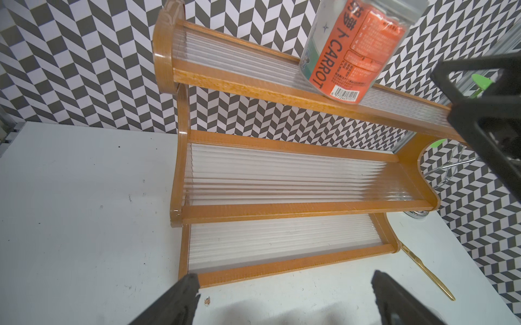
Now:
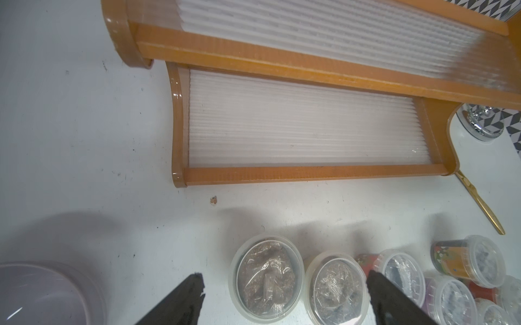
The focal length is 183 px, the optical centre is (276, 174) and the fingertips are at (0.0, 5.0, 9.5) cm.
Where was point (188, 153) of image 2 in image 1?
[188, 261]
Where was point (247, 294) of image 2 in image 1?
out of view
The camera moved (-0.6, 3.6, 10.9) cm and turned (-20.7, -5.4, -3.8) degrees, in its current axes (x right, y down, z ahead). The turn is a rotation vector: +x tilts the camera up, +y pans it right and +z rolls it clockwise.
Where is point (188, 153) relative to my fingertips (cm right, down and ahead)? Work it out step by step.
Same point in image 1: (188, 261)
Lens distortion: small, but non-square pixels can throw off triangulation
Depth by eye ≈ 25.0 cm
Right of the camera ≈ -12.1 cm
Down from the camera ≈ -2.7 cm
From the fingertips = (right, down, depth) - fingertips = (-12.1, -2.7, 25.0) - (0.0, 5.0, 9.5) = (-12.1, -7.7, 15.5) cm
Between the fingers? no
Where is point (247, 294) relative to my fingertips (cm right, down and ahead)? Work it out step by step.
Same point in image 1: out of view, so can't triangulate
Depth by eye ≈ 18.2 cm
Right of the camera ≈ -2.9 cm
Down from the camera ≈ 11.2 cm
From the fingertips = (right, down, depth) - fingertips = (-2.9, 11.2, 18.2) - (0.0, 5.0, 9.5) = (-2.9, 6.2, 8.7) cm
Between the fingers? no
